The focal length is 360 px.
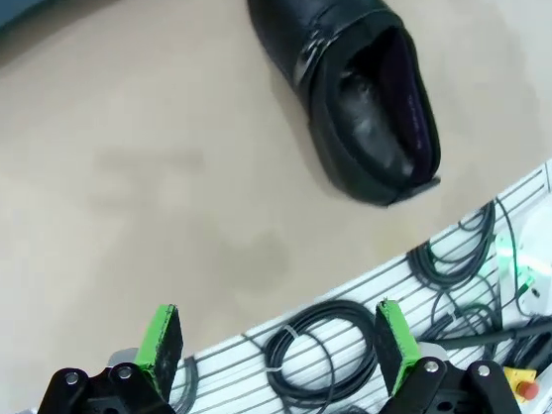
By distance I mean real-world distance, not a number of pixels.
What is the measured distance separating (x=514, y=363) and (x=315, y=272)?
637 millimetres

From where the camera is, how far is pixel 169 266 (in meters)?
0.288

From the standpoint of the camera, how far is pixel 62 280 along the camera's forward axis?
10.62 inches

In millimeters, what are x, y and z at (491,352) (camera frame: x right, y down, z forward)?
(428, 284, 578)

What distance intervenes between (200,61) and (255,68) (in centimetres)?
4.5

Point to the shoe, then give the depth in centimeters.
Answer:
(356, 81), 25.0 centimeters

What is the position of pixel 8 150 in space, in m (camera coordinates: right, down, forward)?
(-0.227, -0.050, 0.242)

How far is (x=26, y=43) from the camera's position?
0.229 metres

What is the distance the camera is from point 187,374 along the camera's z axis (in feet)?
1.494

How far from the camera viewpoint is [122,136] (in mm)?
263

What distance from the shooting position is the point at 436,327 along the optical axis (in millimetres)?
535

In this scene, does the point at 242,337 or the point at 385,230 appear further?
the point at 242,337

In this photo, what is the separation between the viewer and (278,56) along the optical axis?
9.95 inches

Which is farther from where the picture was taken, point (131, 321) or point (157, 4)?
point (131, 321)

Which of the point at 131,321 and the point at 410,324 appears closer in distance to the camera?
the point at 131,321

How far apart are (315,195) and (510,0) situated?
35.4cm

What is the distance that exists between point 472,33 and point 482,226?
0.328m

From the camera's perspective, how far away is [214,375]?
0.471 metres
